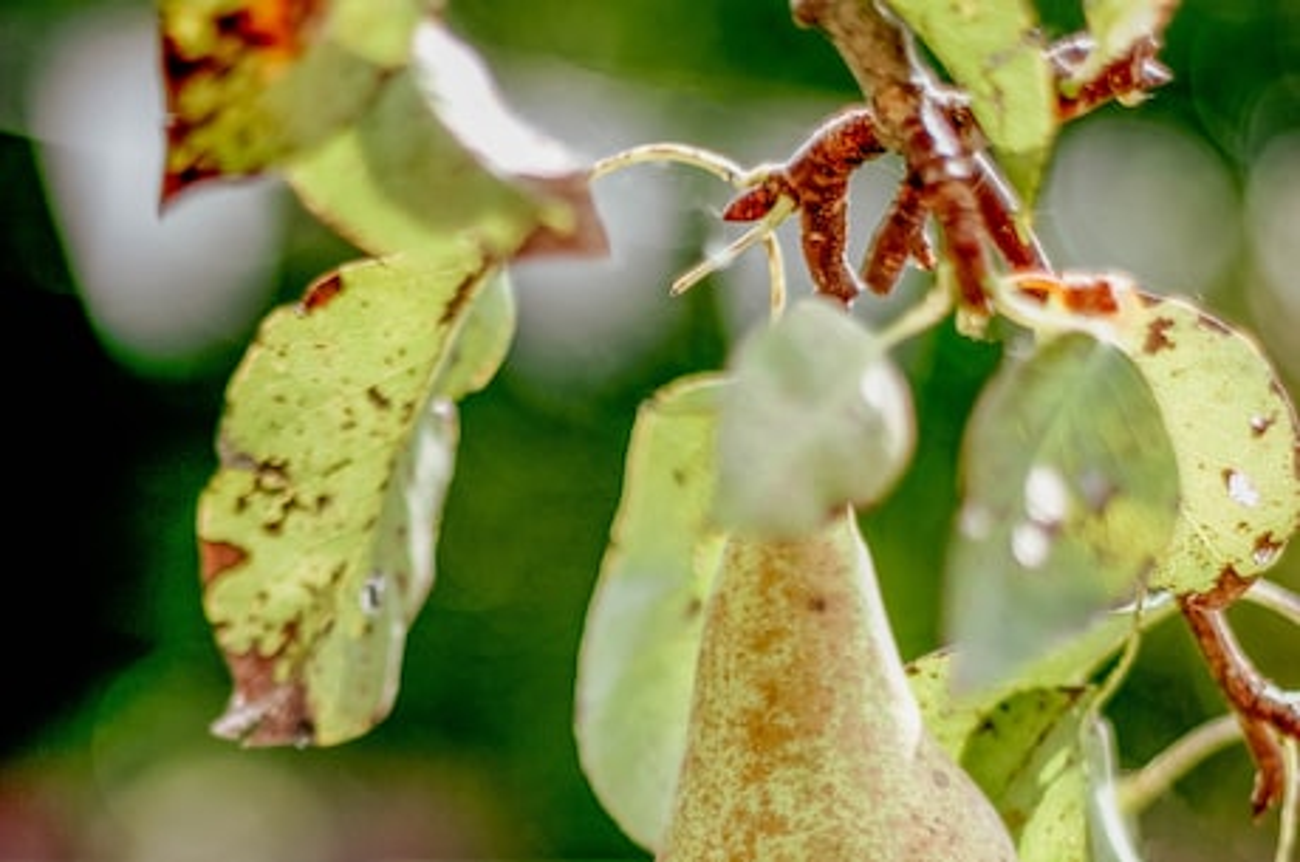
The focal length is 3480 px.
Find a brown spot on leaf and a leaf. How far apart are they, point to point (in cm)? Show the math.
Brown spot on leaf: at (264, 705), depth ≈ 47.0 cm
Leaf: at (340, 493), depth ≈ 46.8 cm
Gap in the image plane ≈ 3.0 cm
Depth gap = 47.0 - 46.8 = 0.2 cm
Total distance = √(gap in the image plane² + depth gap²) = √(3.0² + 0.2²) = 3.0 cm
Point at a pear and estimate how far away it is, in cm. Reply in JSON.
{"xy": [815, 722], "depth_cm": 47.3}
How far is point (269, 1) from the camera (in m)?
0.36
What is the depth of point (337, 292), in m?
0.46
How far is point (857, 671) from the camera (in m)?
0.48
